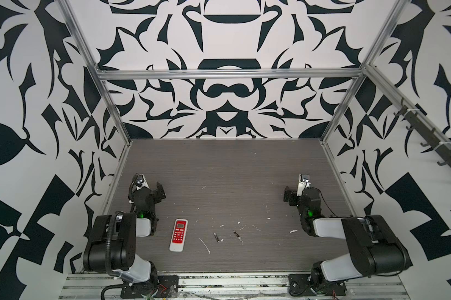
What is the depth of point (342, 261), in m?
0.56
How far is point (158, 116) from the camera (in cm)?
115.1
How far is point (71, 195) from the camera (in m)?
0.82
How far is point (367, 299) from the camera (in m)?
0.73
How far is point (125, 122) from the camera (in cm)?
117.8
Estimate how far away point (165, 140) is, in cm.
125.1
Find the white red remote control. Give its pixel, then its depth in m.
(179, 233), 0.865 m
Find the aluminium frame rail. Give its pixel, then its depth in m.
(181, 72), 0.953 m
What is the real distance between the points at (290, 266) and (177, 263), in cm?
44.0
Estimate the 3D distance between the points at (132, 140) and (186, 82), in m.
0.51
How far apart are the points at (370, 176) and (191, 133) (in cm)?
92.6
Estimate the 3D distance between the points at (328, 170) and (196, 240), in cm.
77.9
